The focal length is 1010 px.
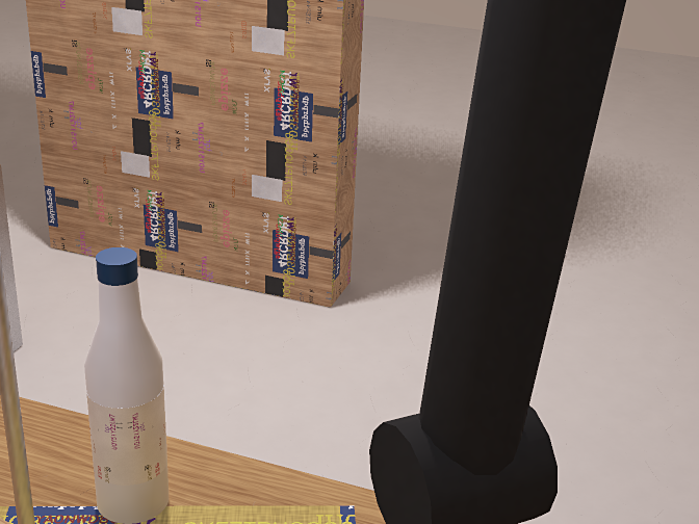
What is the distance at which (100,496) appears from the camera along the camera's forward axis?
82.5cm

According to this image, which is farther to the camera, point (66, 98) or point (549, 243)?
point (66, 98)

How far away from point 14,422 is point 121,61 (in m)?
1.720

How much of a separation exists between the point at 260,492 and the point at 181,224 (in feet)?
5.449

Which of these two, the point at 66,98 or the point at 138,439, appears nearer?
the point at 138,439

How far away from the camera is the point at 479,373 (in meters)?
0.545

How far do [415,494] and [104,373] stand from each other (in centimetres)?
29.1

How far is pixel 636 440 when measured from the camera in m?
2.008

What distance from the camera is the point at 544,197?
1.597 ft

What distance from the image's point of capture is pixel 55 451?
2.980 feet

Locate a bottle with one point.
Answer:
(126,398)

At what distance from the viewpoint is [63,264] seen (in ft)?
8.430

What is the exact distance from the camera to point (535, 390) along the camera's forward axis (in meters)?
2.151

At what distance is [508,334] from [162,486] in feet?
1.353

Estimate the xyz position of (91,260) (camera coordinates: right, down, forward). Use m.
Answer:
(-0.666, -0.004, 2.596)

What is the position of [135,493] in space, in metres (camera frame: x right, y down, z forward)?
(-0.173, 0.187, 0.814)

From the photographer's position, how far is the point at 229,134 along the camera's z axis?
7.612 ft
